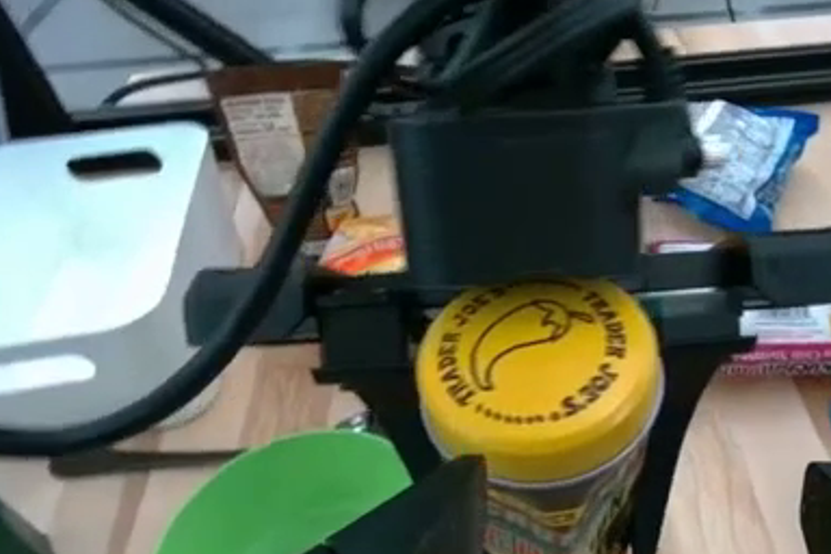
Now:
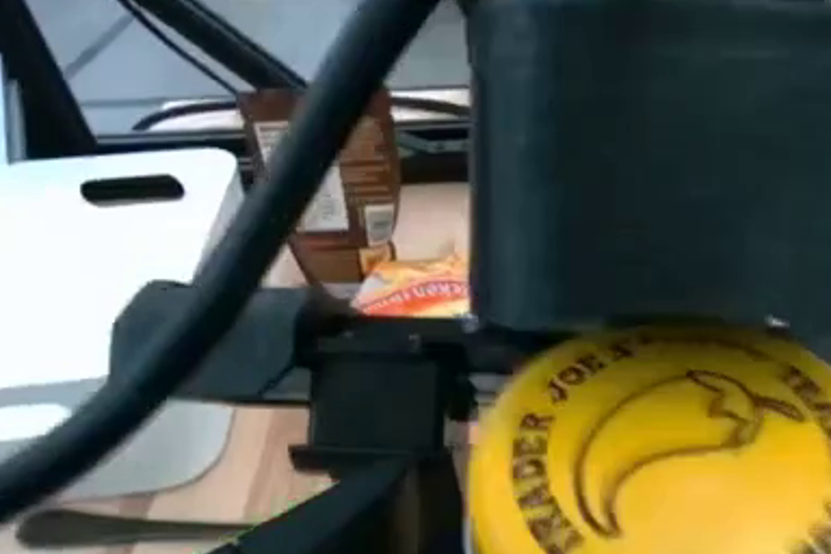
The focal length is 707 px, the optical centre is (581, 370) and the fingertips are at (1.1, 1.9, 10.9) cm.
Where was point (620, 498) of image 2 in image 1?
[494, 371]
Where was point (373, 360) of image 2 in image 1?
[356, 308]
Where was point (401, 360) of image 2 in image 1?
[374, 306]
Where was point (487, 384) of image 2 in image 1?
[433, 314]
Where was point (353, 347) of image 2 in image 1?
[342, 301]
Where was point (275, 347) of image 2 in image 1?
[291, 305]
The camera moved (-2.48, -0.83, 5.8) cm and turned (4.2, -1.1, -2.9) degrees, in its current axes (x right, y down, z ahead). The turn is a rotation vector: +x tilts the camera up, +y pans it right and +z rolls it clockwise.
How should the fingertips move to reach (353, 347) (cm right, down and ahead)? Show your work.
Match in image 1: (342, 301)
Lens distortion: small
Without the rotation = (342, 301) rotated by (-4.2, 1.1, 2.9) degrees = (361, 342)
Shift in x = 361 - 353 = 8 px, too small to triangulate
Depth by eye ≈ 12.6 cm
Right of the camera = (x - centre x) × depth / focal length = (353 - 581) × 12.6 / 707 = -4.1 cm
Down from the camera = (y - centre y) × depth / focal length = (347 - 370) × 12.6 / 707 = -0.4 cm
From the fingertips = (right, down, depth) - fingertips = (-4.1, -0.4, 12.6) - (1.1, 1.9, 10.9) = (-5.2, -2.3, 1.7) cm
Would the fingertips close on that exact spot? no
